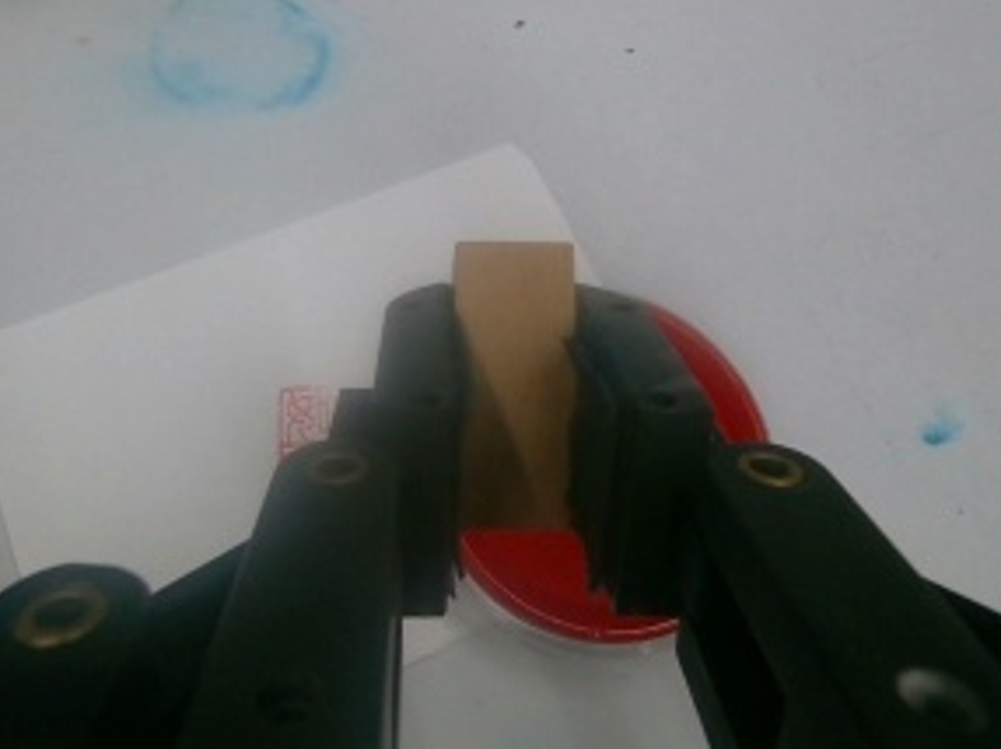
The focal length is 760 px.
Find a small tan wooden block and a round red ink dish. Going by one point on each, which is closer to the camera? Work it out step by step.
Small tan wooden block: at (512, 274), depth ≈ 9.6 cm
Round red ink dish: at (523, 565), depth ≈ 15.3 cm
Comparison: 9.6 < 15.3
Answer: small tan wooden block
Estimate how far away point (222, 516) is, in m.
0.163
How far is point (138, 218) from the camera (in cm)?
18.7
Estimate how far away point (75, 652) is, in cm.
5.6
